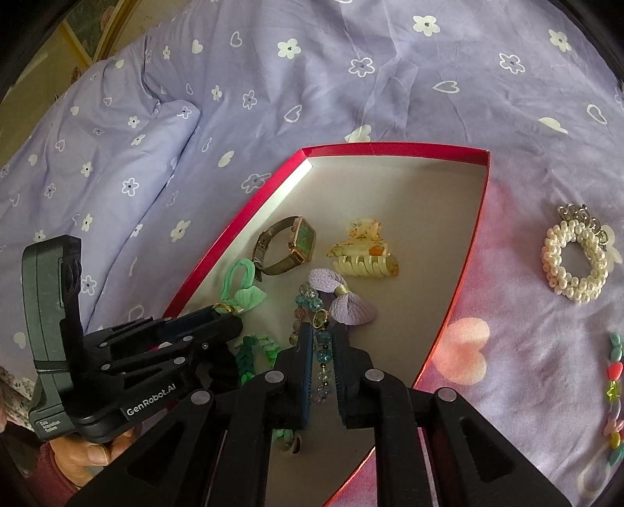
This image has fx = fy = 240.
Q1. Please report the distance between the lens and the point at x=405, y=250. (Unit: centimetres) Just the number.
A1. 15.4

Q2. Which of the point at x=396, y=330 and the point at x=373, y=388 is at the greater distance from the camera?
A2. point at x=396, y=330

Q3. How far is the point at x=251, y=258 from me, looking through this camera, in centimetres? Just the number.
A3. 22.5

